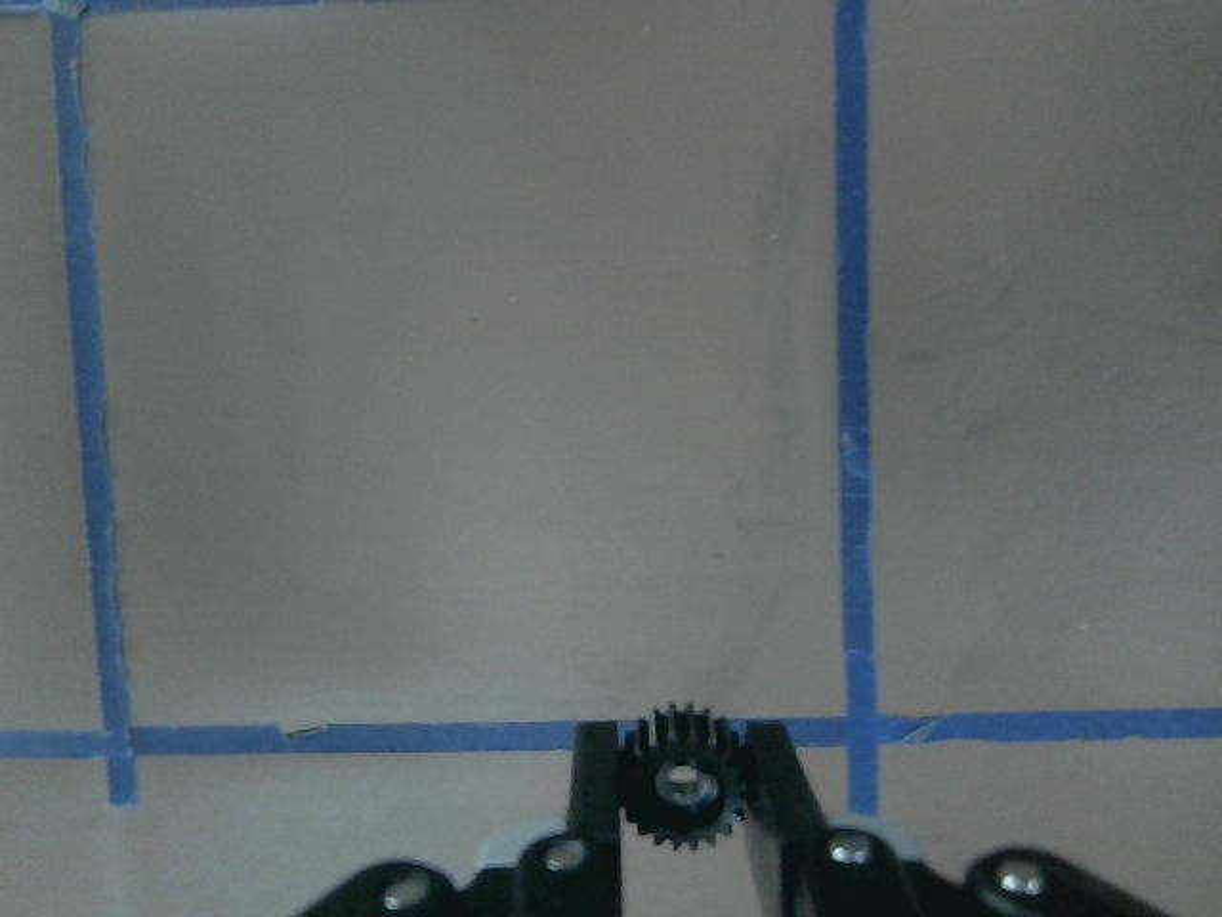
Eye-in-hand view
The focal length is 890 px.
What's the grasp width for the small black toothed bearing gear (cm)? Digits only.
1.9
